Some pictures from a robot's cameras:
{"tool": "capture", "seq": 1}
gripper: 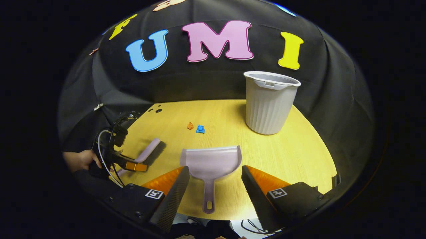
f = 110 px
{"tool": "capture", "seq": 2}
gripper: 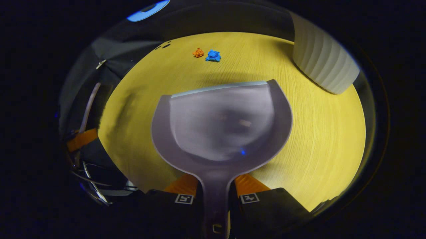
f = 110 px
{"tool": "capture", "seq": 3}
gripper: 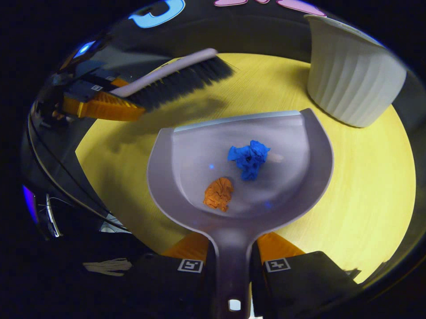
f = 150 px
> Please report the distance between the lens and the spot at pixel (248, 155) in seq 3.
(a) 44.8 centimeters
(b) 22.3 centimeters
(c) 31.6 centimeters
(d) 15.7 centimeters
(d)
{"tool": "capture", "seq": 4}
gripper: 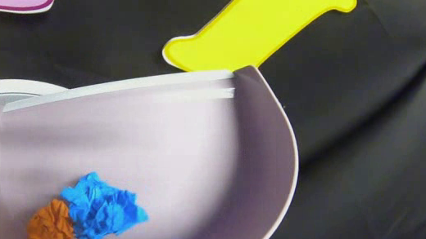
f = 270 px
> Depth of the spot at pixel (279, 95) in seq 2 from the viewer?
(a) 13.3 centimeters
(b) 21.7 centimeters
(a)
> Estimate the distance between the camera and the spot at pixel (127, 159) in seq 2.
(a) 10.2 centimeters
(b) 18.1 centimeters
(b)
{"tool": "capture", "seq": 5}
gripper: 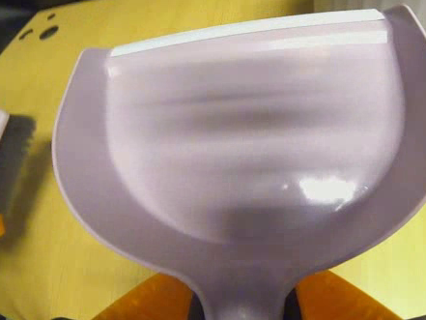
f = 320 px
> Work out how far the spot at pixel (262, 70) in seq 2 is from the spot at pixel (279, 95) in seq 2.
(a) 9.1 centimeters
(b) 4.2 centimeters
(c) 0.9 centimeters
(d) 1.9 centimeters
(a)
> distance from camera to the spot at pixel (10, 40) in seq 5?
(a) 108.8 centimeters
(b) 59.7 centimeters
(b)
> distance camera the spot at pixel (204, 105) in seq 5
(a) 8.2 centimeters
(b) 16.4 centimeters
(b)
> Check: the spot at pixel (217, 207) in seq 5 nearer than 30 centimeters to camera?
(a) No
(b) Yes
(b)
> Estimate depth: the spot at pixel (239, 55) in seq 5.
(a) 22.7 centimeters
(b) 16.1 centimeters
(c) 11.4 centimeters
(b)
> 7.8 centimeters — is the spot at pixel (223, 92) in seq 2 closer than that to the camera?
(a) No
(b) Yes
(a)
